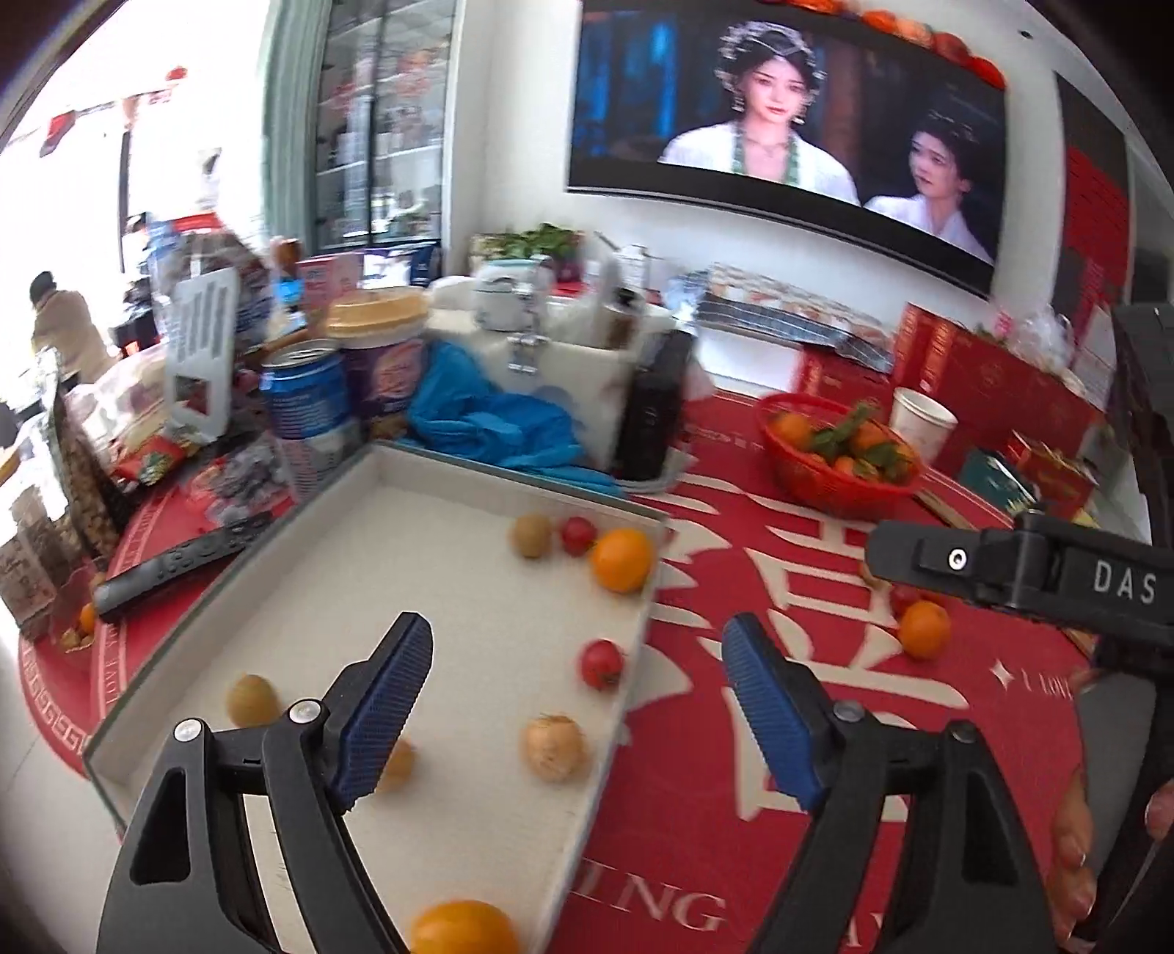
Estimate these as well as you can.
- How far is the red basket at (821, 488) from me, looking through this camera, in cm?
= 30.9
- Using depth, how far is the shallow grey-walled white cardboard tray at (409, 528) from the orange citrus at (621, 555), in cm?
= 14.0
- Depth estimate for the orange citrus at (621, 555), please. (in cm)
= 23.9
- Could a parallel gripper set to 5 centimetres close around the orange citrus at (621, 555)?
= Yes.
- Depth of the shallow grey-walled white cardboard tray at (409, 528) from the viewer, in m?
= 0.280
